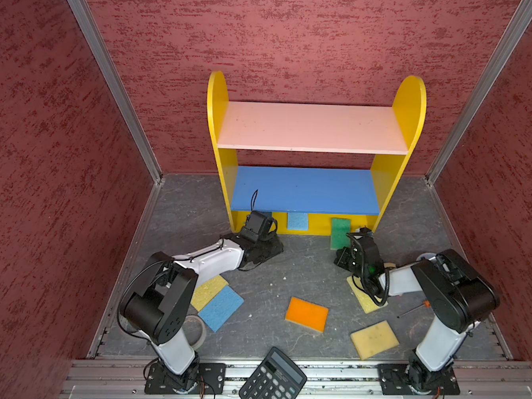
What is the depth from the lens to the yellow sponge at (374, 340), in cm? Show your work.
Opposite edges: (355, 347), (393, 332)
Actual size ≈ 11.7 cm
Size in pixels = √((393 - 355)² + (347 - 332)²) = 41 px
Focal length ≈ 290 px
Depth = focal length × actual size / size in pixels = 290 × 11.7 / 41 = 82.8 cm
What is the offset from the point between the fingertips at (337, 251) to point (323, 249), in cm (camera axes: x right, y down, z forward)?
-4.7, -0.4, 1.0
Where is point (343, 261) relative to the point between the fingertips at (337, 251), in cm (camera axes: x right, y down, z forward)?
-0.3, 1.4, -10.6
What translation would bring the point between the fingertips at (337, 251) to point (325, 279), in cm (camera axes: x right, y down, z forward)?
-5.0, 8.1, -6.0
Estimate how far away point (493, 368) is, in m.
0.786
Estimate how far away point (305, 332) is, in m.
0.832
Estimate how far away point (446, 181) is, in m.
1.180
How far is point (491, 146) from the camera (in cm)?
93.3
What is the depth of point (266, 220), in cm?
75.3
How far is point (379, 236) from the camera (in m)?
1.048
